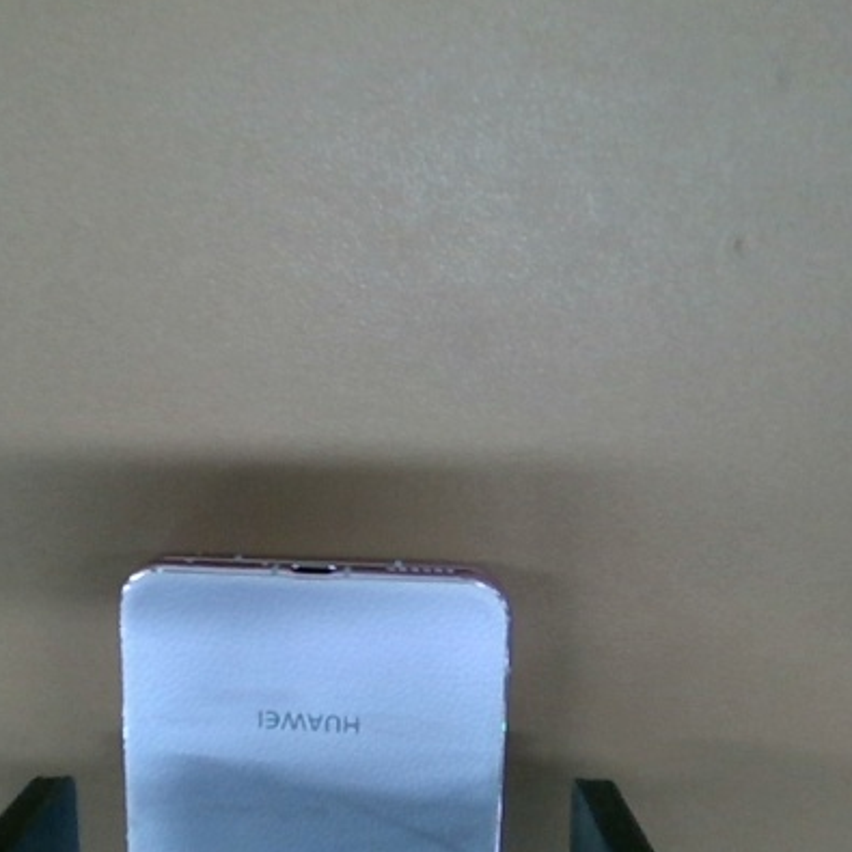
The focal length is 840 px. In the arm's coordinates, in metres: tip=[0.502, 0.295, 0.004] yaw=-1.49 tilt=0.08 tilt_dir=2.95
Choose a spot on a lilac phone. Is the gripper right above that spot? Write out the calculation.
Lilac phone: pixel (315, 764)
Where the gripper would land: (325, 797)
Offset right in the image ≈ -0.001 m
Offset up in the image ≈ 0.009 m
Image right, in the arm's axes = (cos(yaw), sin(yaw)) = (cos(-1.49), sin(-1.49)) = (0.081, -0.997)
Image up, in the arm's axes = (-sin(yaw), cos(yaw)) = (0.997, 0.081)
Move = offset right * image right + offset up * image up = -0.001 * (0.081, -0.997) + 0.009 * (0.997, 0.081) = (0.009, 0.002) m
Goal = tip + move = (0.502, 0.295) + (0.009, 0.002) = (0.511, 0.297) m
Distance to move = sqrt(0.009^2 + 0.002^2) = 0.009 m
Lined up (within 0.02 m)? 0.009 < 0.02, so yes
